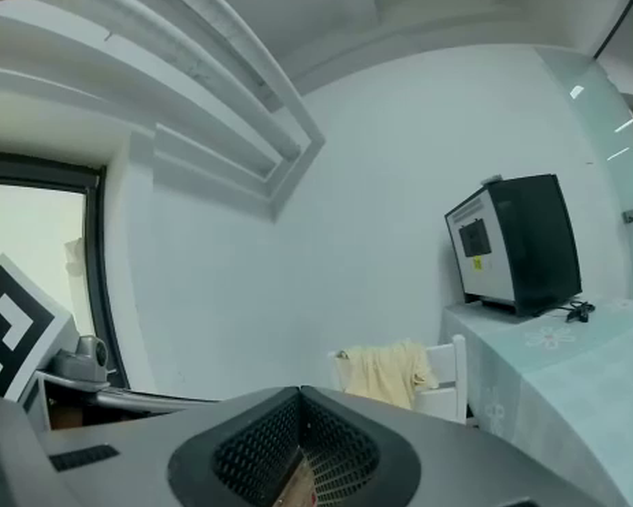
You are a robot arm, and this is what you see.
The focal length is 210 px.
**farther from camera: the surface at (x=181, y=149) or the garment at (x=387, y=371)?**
The surface at (x=181, y=149) is deeper.

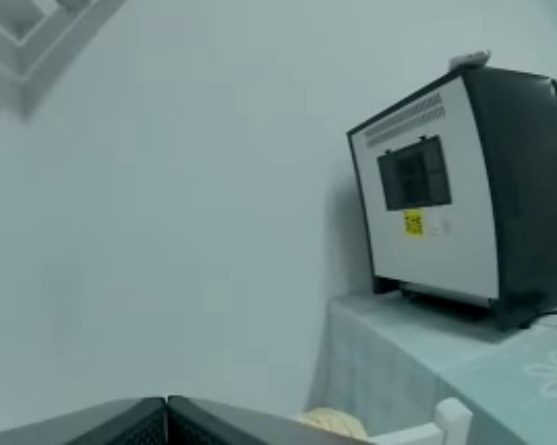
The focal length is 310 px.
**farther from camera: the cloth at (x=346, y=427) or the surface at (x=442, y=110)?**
The surface at (x=442, y=110) is deeper.

